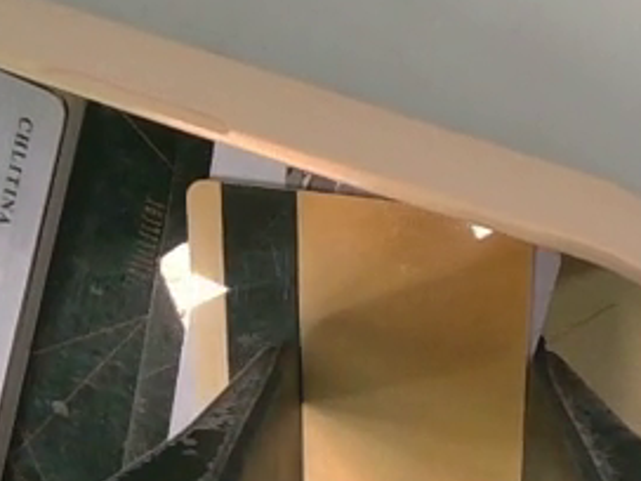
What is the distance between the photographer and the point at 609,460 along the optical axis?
9.7cm

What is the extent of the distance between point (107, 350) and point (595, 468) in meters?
0.094

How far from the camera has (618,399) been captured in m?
0.152

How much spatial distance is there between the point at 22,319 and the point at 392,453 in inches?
2.55

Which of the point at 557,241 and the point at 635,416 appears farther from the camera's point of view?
the point at 635,416

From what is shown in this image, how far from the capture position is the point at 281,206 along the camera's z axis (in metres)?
0.143

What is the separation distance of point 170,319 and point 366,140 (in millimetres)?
46

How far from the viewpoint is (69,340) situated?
0.170 meters

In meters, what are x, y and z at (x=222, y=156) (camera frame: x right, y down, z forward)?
(-0.013, -0.012, 0.145)

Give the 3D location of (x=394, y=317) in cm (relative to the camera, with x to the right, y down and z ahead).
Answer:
(1.0, 1.1, 14.0)

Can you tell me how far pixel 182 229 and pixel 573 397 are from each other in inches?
2.54

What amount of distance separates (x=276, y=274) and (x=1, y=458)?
2.67 inches

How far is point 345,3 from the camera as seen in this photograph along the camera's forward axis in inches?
6.41

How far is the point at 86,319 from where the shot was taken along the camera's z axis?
0.548ft

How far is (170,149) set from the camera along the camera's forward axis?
0.151m

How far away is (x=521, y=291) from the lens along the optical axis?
131mm

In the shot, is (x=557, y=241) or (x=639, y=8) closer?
(x=557, y=241)

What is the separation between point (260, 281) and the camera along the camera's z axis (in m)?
0.148

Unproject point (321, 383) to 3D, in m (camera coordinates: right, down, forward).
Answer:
(0.000, 0.021, 0.147)
